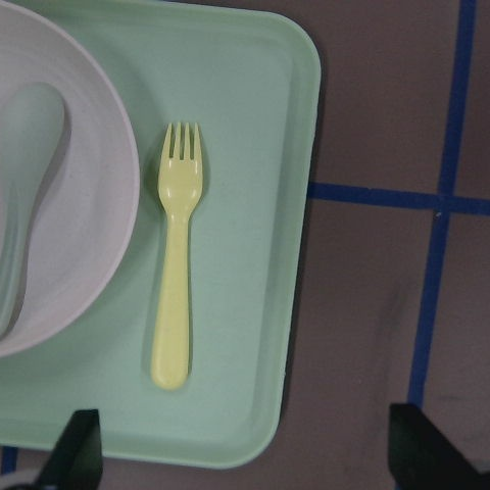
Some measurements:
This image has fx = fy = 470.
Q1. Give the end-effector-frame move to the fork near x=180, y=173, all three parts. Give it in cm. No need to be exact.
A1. left: 3; up: 9; forward: 13

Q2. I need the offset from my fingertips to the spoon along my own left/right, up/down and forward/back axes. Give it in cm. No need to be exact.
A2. left: 12; up: 12; forward: 13

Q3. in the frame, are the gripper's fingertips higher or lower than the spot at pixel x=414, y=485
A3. higher

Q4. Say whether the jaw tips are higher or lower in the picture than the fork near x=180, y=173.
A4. lower

